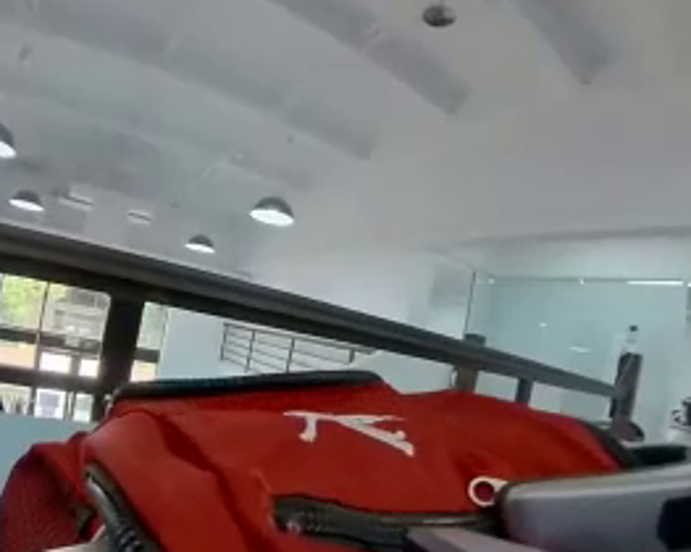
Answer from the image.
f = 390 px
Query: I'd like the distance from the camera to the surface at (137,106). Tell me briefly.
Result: Estimated at 4.67 metres.
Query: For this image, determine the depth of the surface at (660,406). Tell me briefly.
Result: 3.76 metres.
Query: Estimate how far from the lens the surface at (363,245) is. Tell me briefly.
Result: Approximately 5.20 metres.
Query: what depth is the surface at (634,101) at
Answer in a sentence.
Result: I'd say 2.97 metres.
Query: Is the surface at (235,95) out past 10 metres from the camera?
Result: No
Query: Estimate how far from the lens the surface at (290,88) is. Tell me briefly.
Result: About 4.47 metres.
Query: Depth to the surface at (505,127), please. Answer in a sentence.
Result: It's 3.94 metres away.
